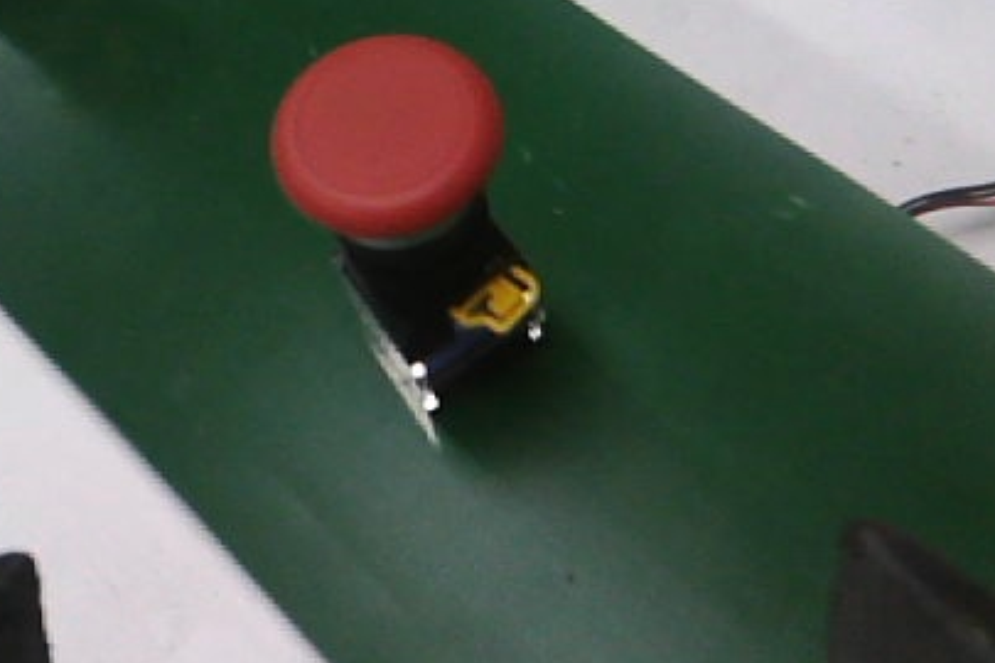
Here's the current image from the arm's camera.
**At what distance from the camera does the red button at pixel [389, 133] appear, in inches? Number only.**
7.4

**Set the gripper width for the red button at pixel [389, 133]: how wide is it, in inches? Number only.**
1.4

